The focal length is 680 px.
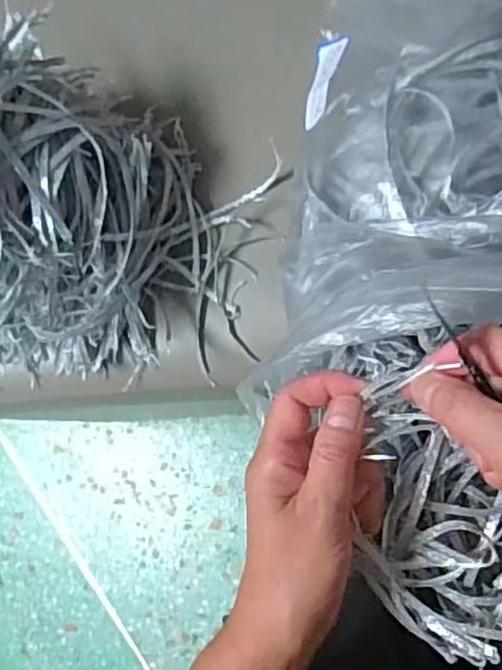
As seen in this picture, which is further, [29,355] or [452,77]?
[29,355]

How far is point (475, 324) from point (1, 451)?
84.3 centimetres

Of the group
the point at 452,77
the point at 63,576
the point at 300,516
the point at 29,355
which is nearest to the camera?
the point at 300,516

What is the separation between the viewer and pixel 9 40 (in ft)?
1.52

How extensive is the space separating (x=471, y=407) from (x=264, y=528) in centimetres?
10.8

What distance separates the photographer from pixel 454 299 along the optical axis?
1.023 feet

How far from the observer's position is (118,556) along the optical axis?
924mm

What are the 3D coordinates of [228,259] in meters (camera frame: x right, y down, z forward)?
(-0.016, -0.056, 0.547)

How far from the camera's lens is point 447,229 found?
0.39 m

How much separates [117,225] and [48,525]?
0.59 meters

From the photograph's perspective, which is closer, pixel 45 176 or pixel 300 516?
pixel 300 516

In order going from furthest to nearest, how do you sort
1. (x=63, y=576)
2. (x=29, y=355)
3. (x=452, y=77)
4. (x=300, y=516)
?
(x=63, y=576), (x=29, y=355), (x=452, y=77), (x=300, y=516)

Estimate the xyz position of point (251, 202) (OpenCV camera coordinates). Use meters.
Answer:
(0.002, -0.100, 0.544)

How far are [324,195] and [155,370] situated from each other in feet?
0.69

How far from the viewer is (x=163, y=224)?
54.1 cm

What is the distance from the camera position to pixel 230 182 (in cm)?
56.7

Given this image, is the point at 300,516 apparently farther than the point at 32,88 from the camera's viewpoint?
No

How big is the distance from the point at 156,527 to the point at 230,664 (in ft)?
2.10

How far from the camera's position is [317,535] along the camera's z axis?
297mm

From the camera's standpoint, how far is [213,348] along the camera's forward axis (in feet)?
1.79

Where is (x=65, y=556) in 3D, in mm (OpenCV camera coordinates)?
(-257, 314, 943)

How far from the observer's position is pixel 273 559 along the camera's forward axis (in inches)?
11.88

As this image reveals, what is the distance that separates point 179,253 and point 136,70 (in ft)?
0.52
